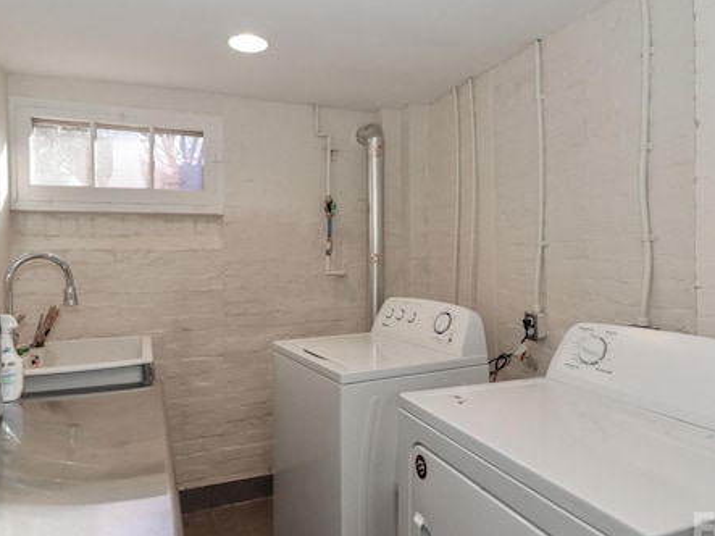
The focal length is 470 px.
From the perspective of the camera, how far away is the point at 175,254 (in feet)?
8.07

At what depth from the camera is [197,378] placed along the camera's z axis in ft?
8.19

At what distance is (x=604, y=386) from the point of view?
132 centimetres

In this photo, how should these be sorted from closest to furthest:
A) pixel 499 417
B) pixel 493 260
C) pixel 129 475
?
pixel 129 475 → pixel 499 417 → pixel 493 260

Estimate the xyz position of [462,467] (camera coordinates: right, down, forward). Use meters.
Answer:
(0.23, 0.45, 1.07)

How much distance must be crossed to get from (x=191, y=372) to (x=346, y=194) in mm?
1329

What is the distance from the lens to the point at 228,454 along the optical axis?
2.57 metres

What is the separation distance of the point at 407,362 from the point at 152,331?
4.63 feet

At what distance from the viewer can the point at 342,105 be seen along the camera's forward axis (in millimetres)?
2766

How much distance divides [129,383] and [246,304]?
3.05 ft

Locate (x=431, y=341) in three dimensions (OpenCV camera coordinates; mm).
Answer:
(304, 302, 1960)

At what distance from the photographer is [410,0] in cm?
163

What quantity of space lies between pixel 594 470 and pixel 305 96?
2262 millimetres

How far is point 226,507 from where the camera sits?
2.53 metres

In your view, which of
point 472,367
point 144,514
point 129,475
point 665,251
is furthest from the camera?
point 472,367

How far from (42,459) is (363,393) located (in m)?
0.94

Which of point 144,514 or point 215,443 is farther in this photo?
point 215,443

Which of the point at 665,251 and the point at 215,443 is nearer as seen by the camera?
the point at 665,251

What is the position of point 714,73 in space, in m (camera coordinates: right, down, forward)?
(0.97, -0.53, 1.31)

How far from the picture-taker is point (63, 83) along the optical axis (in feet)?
7.37

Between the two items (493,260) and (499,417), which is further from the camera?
(493,260)

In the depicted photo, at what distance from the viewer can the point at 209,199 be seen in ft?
8.27

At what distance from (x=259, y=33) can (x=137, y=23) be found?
44cm
